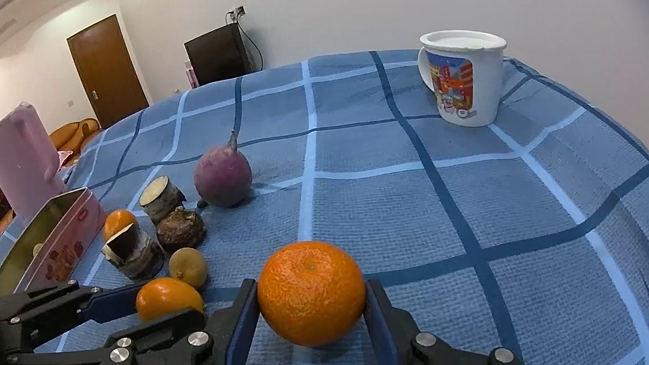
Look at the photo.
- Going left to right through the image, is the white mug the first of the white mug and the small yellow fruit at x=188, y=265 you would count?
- no
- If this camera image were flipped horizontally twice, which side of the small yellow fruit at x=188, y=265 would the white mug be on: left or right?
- right
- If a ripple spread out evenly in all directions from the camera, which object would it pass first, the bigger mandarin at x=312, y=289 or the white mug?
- the bigger mandarin
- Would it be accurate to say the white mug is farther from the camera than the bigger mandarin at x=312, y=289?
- yes
